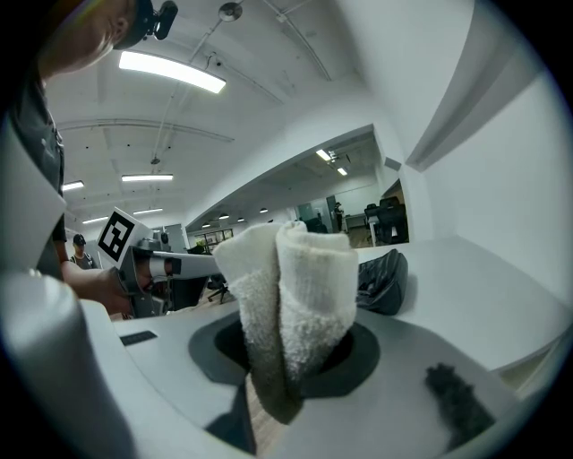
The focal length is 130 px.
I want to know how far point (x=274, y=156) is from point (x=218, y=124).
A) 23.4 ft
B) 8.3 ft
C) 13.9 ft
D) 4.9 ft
D
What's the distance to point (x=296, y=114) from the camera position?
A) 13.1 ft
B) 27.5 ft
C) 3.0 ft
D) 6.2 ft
D
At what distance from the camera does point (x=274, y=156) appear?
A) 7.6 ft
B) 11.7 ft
A
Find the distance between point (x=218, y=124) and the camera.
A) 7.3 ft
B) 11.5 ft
A
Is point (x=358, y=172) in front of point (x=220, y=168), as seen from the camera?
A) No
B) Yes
A
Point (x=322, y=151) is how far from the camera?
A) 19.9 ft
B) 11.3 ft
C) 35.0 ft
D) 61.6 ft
B
